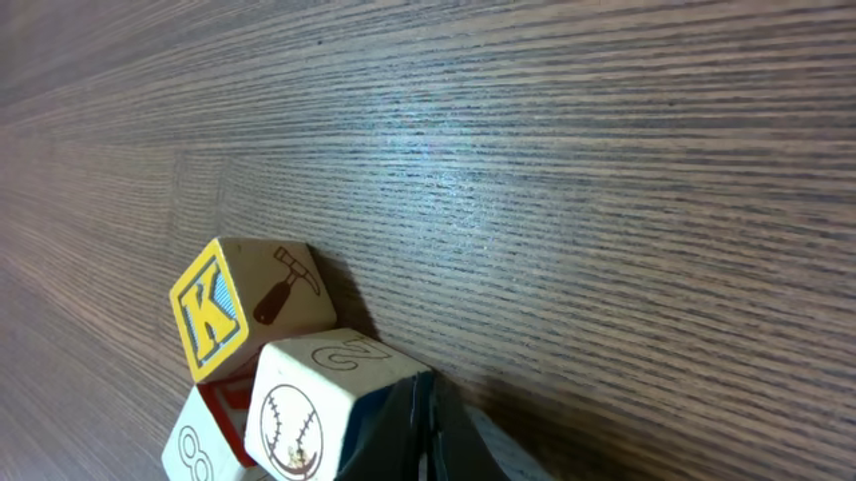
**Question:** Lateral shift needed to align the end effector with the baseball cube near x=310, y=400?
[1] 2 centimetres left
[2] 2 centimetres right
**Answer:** [1]

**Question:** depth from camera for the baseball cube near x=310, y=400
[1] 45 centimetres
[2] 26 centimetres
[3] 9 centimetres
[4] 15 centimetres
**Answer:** [3]

